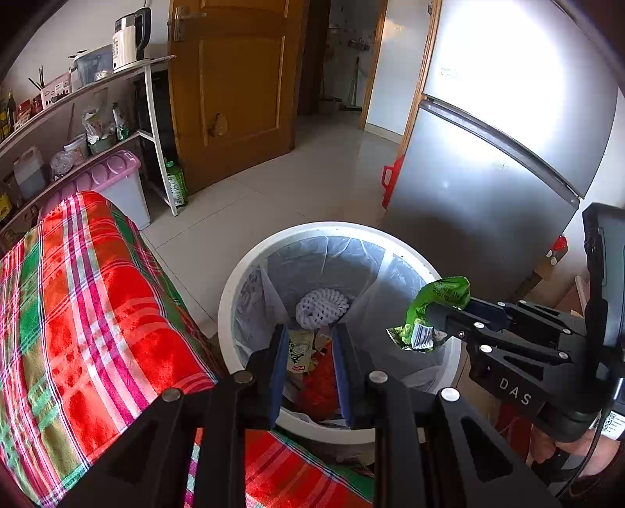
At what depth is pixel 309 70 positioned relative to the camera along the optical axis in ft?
6.252

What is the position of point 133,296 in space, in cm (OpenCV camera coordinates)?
(-13.9, 2.2, 15.3)

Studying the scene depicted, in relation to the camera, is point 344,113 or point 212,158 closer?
point 212,158

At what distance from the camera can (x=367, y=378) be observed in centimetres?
7.5

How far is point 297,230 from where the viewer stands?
0.277 m

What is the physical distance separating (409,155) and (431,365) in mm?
523

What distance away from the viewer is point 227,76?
80.2cm

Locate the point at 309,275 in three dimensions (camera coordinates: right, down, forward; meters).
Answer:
(0.001, 0.009, 0.325)

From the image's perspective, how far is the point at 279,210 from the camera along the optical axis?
3.504 ft

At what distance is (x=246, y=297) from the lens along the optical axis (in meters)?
0.244

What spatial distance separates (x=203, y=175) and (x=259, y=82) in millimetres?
580

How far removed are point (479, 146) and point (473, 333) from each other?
0.506 m

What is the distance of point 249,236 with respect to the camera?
3.094 feet

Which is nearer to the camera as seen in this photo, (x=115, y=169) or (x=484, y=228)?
(x=484, y=228)

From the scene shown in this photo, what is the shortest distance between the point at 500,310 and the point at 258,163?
142.6cm

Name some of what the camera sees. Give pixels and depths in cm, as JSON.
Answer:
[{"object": "white trash bin", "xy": [234, 289], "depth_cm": 21.7}, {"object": "wooden door", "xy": [234, 78], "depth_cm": 83.7}, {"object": "steel fridge", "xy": [488, 164], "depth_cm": 39.6}, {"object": "tan snack packet", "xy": [298, 349], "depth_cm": 31.6}]

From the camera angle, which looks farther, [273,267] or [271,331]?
[271,331]

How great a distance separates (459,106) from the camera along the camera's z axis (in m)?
0.369
